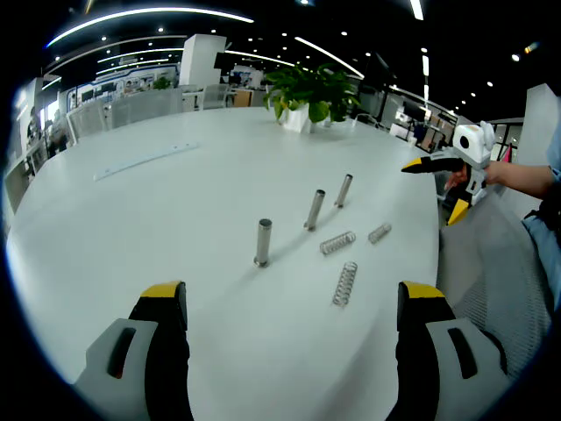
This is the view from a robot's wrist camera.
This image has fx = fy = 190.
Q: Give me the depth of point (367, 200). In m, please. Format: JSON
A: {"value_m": 0.339}
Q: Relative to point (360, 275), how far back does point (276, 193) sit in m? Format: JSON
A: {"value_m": 0.111}
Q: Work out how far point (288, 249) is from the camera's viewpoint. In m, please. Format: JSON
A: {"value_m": 0.212}
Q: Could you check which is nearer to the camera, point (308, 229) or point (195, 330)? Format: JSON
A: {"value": "point (195, 330)"}
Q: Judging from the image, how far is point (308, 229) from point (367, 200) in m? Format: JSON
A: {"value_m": 0.164}
